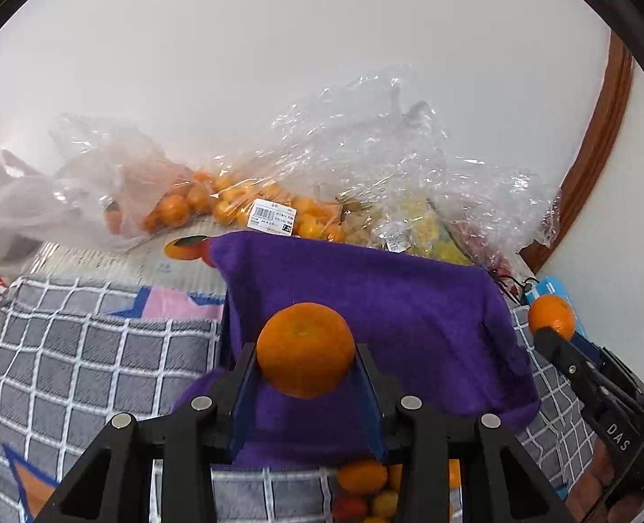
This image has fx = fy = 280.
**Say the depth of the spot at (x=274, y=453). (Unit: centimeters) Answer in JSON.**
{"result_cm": 13.7}

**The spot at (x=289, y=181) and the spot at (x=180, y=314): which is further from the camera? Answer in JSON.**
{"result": "spot at (x=289, y=181)"}

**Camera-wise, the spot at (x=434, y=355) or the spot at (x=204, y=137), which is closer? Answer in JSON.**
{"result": "spot at (x=434, y=355)"}

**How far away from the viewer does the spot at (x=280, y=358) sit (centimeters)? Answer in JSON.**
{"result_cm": 9.7}

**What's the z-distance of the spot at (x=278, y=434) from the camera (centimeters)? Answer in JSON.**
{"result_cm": 17.1}

